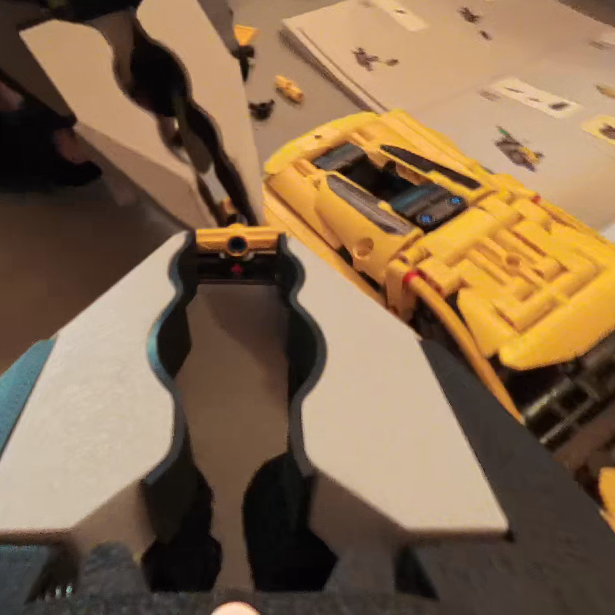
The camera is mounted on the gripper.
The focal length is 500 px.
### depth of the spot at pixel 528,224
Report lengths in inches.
7.7in

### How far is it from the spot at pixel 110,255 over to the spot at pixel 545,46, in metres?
0.328m

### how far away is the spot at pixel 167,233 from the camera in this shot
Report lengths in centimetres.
27.0cm

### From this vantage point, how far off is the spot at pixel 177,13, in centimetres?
17.5cm

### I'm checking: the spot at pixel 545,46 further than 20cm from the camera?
yes

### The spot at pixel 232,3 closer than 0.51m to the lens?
yes

